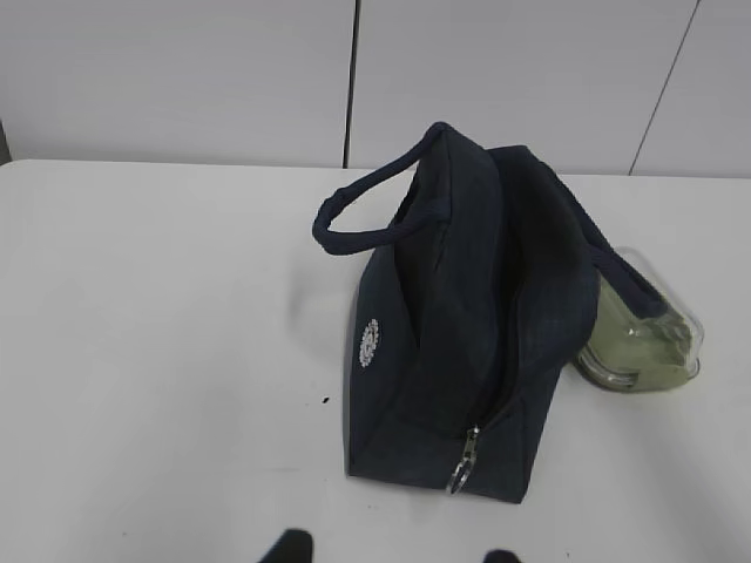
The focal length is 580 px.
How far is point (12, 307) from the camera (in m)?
0.503
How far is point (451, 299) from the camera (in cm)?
32.6
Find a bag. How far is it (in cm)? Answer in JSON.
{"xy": [481, 282], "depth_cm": 32.6}
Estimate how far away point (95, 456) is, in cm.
40.4
